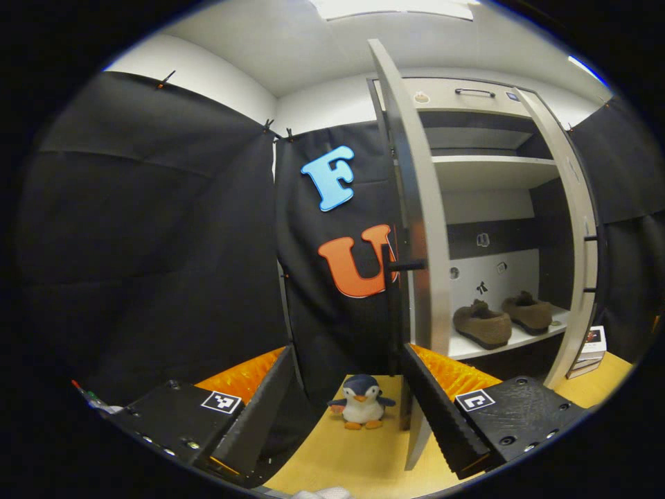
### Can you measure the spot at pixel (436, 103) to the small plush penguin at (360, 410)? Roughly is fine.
Approx. 916mm.

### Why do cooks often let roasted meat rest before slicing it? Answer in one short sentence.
Resting helps the meat hold on to its juices when it is cut.

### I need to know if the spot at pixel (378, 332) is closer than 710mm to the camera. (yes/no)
No.

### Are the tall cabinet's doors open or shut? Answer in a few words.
They are open.

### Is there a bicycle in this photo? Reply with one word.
No

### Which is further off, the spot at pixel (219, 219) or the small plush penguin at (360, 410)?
The spot at pixel (219, 219).

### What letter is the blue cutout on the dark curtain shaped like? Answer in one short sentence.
The blue cutout is shaped like the letter F.

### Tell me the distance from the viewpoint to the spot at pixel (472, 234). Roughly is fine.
Approx. 570mm.

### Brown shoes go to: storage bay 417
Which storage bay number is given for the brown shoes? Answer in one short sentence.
The brown shoes go to storage bay 417.

